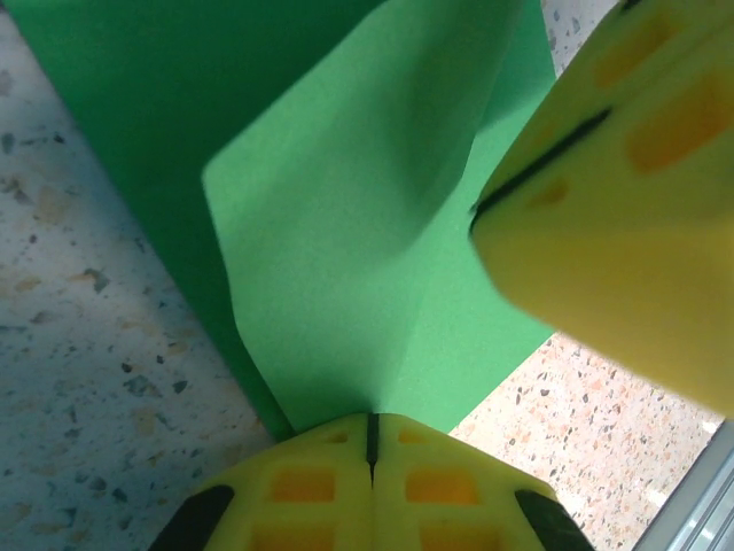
| camera-to-pixel (373, 374) distance (centimetres) | 9.3 |
| camera-to-pixel (76, 390) distance (centimetres) | 6.5 |
| true distance pixel (343, 141) to pixel (211, 338) (centimetres) | 4.1 |
| range to pixel (413, 295) (centimetres) | 9.5 |
| pixel (211, 338) depth (from camera) (centimetres) | 7.4 |
| distance camera to pixel (343, 141) (centimetres) | 8.0 |
| pixel (532, 297) z distance from camera (centimetres) | 6.1 |
| depth of pixel (272, 444) (centimetres) | 8.4 |
